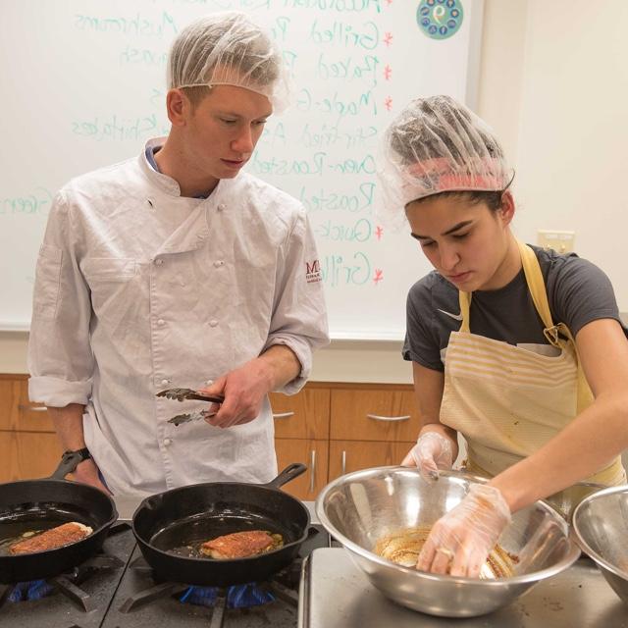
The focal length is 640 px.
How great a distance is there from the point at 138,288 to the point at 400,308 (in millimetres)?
1253

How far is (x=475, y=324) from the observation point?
49.4 inches

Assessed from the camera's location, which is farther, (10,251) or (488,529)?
(10,251)

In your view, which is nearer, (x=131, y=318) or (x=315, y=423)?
(x=131, y=318)

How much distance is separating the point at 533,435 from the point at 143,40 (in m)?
1.80

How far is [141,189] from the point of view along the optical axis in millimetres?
1334

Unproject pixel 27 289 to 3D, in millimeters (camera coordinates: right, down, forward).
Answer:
(-1043, -88, 2324)

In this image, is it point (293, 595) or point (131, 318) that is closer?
point (293, 595)

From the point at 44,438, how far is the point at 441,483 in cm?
182

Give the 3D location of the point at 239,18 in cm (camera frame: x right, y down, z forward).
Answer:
(-15, -58, 125)

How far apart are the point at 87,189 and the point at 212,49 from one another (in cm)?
38

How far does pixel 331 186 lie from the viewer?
7.49ft

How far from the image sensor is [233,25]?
4.05ft

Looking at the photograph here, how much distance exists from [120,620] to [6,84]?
201cm

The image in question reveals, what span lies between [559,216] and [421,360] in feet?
4.03

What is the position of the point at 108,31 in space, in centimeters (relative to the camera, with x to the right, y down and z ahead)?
(-70, -96, 217)

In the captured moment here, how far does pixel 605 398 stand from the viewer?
93cm

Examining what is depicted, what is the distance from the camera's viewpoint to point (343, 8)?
7.10 ft

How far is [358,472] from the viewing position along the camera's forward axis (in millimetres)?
1011

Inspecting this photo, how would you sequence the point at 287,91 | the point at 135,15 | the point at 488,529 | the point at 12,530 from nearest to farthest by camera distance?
the point at 488,529 → the point at 12,530 → the point at 287,91 → the point at 135,15

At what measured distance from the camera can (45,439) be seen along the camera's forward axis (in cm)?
237

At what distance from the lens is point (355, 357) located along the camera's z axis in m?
2.33

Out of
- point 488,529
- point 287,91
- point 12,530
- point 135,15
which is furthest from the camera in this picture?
point 135,15
